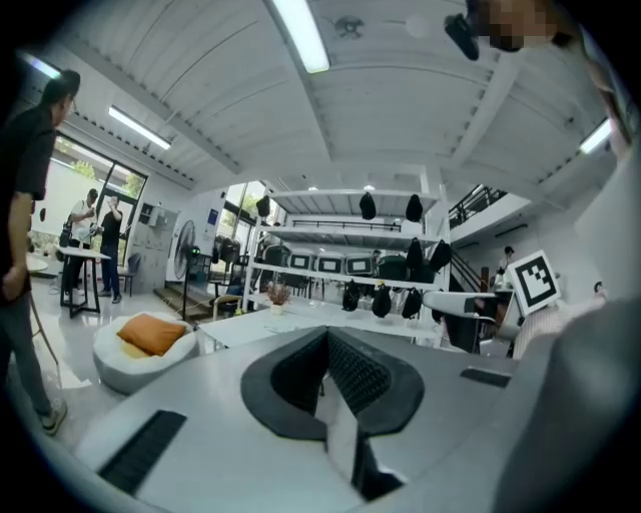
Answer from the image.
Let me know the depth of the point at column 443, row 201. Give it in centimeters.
Around 117.4cm.
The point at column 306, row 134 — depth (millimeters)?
Around 1827mm.
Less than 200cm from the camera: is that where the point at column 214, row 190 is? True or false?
False.
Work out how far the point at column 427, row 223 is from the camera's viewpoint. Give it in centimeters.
Around 168.6cm.
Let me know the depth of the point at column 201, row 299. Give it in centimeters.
Around 236.5cm.
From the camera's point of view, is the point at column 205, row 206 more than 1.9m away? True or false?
True.
